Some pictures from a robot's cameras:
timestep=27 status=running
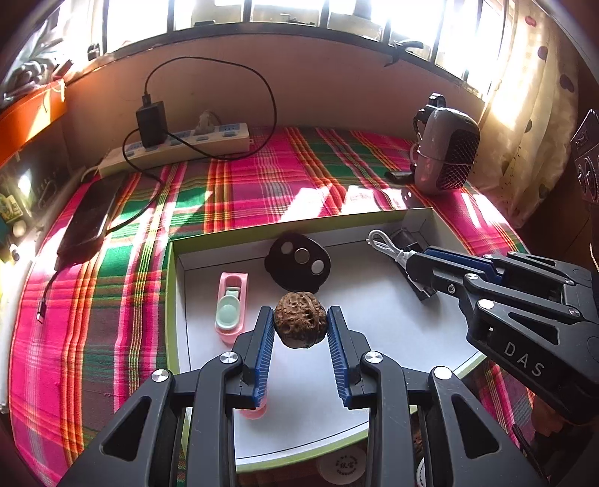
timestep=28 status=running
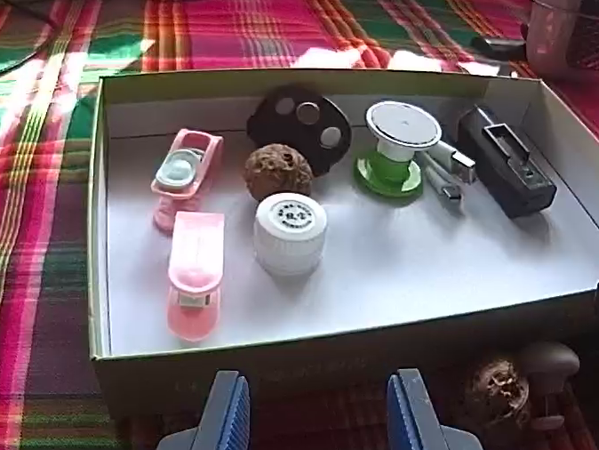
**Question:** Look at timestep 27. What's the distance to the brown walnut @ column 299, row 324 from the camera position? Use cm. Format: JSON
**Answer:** {"result_cm": 10.4}

